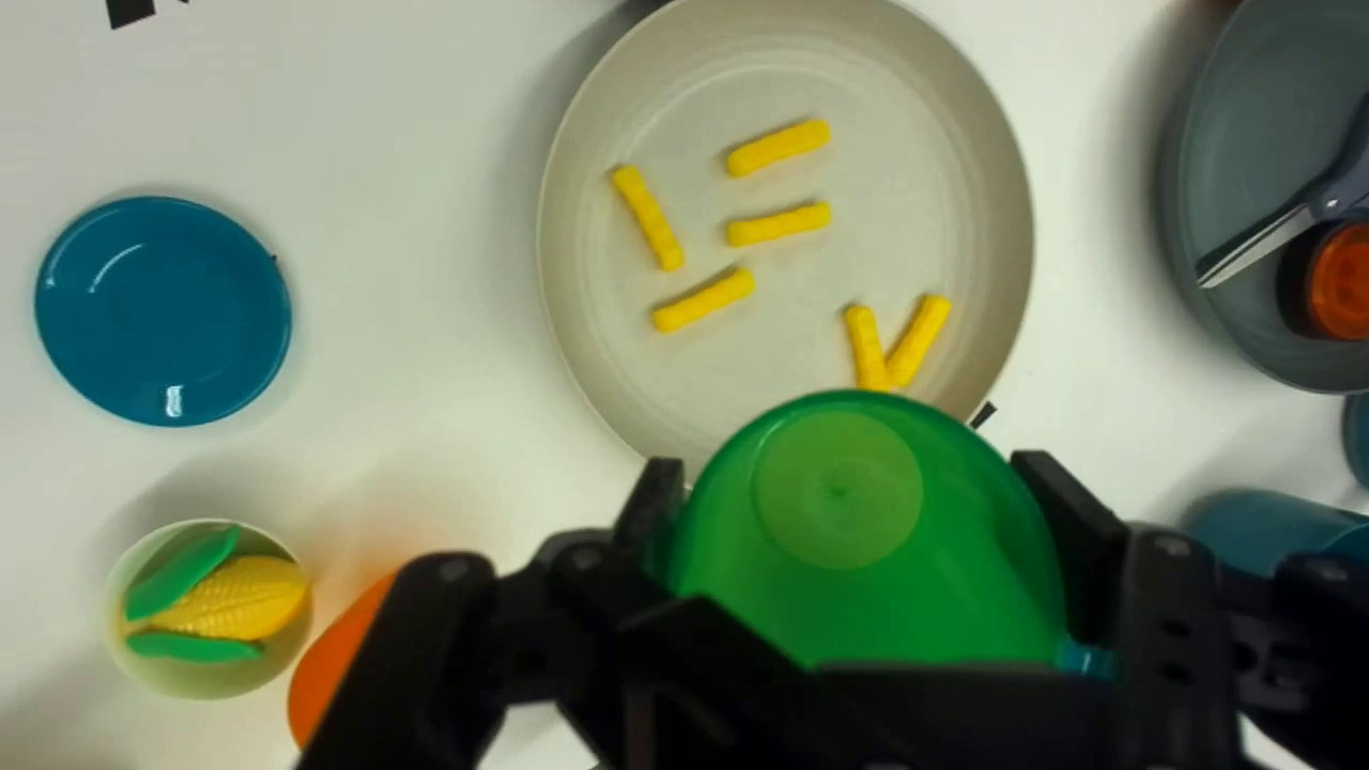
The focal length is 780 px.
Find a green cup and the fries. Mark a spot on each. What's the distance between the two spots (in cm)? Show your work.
Green cup: at (856, 555), depth ≈ 14.0 cm
Fries: at (780, 225), depth ≈ 38.5 cm
Gap in the image plane ≈ 11.1 cm
Depth gap = 38.5 − 14.0 = 24.5 cm
Straight-line distance = √(gap in the image plane² + depth gap²) = √(11.1² + 24.5²) = 26.9 cm
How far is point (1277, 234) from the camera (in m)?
0.453
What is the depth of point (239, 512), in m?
0.366
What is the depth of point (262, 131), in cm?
34.7
